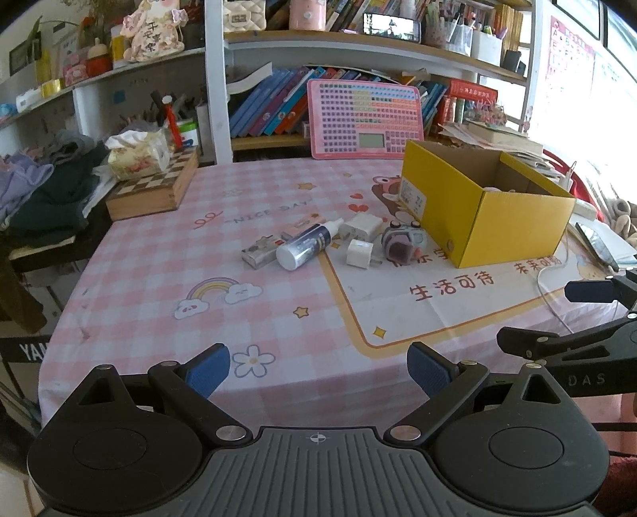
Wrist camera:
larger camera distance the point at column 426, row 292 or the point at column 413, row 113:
the point at column 413, row 113
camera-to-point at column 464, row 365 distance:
9.4 cm
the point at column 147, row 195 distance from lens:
45.7 cm
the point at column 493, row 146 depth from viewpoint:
61.3 cm
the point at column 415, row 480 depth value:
4.5 cm
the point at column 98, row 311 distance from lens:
29.5 cm
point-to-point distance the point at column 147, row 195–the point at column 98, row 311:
25.1 cm
